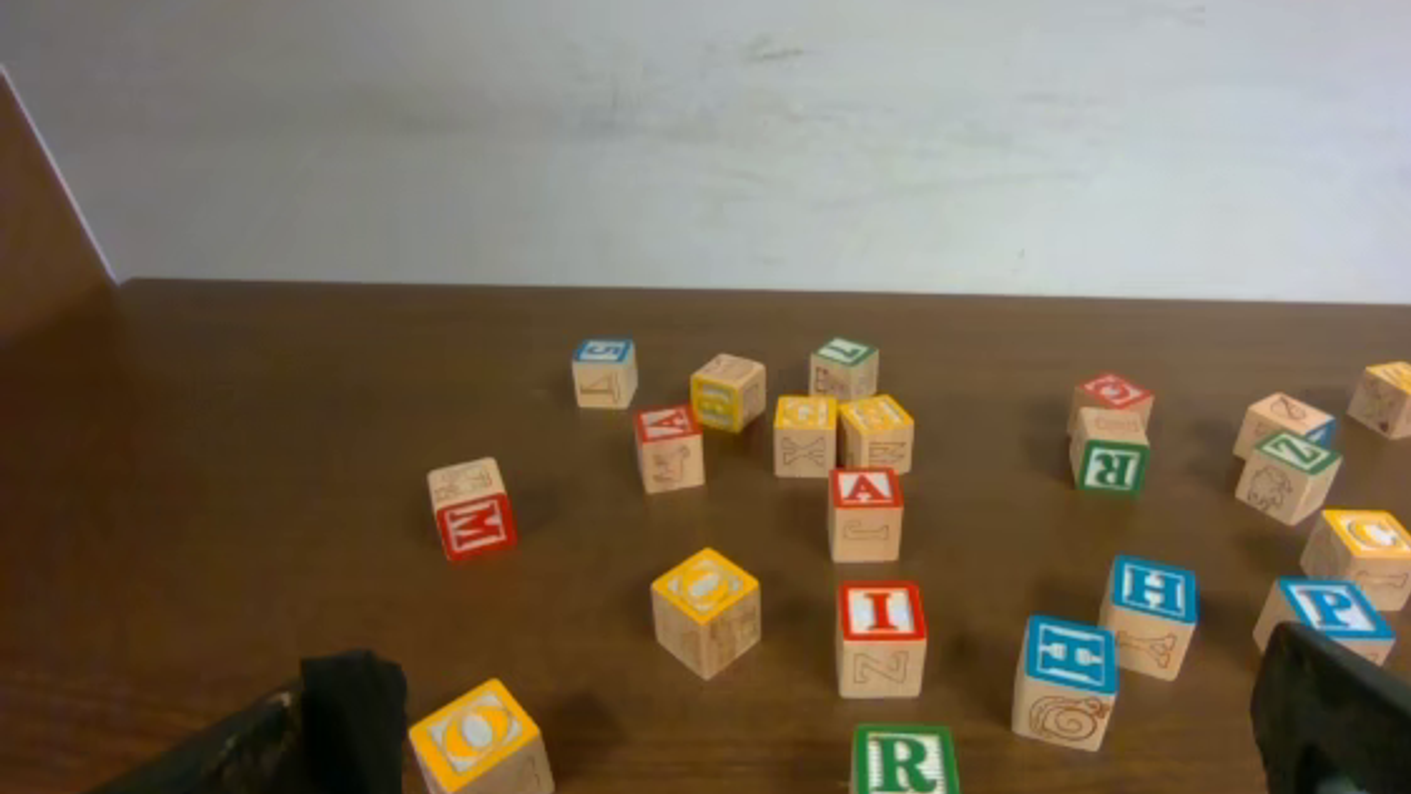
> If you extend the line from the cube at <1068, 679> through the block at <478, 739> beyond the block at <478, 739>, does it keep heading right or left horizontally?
Left
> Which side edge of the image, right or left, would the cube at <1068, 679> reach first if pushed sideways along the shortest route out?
Right
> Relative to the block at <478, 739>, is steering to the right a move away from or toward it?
Away from
